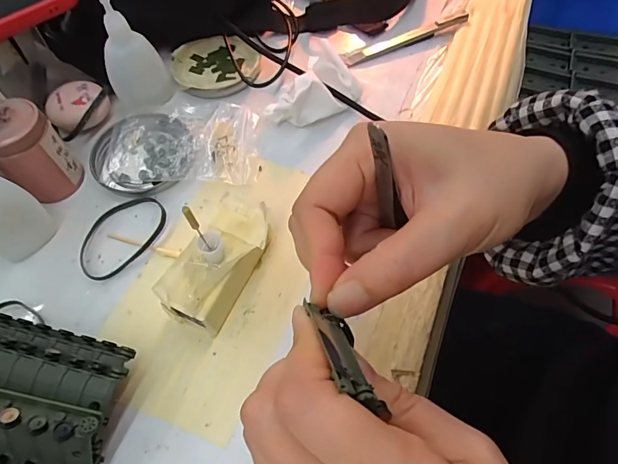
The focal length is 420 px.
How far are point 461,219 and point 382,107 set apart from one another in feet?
0.73

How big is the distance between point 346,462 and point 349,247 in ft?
0.30

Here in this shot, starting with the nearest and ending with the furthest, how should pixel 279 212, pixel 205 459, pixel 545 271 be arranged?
pixel 545 271 < pixel 205 459 < pixel 279 212

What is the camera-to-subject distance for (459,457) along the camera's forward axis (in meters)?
0.14

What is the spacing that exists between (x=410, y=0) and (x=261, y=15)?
15.3 cm

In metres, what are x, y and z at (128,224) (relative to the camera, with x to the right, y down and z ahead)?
(-0.133, -0.006, 0.310)

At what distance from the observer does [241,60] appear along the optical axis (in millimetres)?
396

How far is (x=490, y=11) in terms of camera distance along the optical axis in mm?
411

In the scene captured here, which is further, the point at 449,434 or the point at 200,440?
the point at 200,440

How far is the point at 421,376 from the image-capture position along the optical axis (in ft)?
0.82

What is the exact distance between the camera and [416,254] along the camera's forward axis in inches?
6.08

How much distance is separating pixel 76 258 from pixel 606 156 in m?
0.32

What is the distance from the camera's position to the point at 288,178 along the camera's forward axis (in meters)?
0.33

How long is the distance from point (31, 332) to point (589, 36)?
2.536ft

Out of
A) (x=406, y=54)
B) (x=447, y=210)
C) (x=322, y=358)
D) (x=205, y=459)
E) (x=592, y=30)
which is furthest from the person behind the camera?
(x=592, y=30)

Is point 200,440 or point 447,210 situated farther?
point 200,440

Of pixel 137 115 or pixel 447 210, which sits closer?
pixel 447 210

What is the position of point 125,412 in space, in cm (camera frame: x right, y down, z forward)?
(-10.8, 10.6, 24.8)

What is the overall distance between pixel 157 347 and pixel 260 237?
3.75 inches

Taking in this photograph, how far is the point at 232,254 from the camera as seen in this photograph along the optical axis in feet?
0.85

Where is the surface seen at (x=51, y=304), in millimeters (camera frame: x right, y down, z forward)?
(-172, 48, 280)

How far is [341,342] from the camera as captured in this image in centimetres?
15.0

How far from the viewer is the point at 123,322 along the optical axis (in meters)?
0.27
